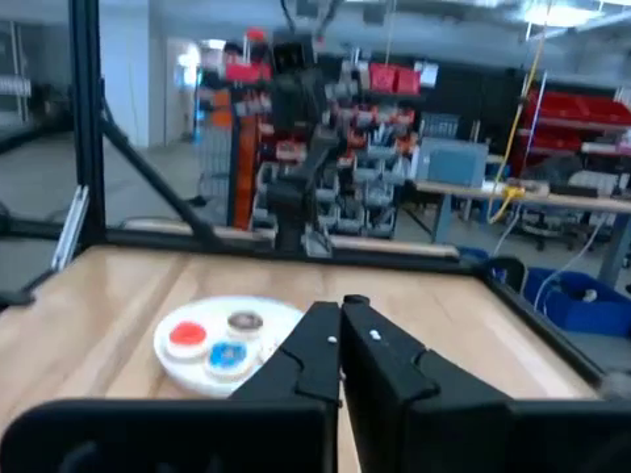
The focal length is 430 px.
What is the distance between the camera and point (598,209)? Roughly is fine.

230 centimetres

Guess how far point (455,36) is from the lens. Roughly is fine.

456 centimetres

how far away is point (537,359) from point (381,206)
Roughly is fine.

180 centimetres

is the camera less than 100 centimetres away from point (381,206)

No

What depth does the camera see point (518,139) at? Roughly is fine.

370 centimetres

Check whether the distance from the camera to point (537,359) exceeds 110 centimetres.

No

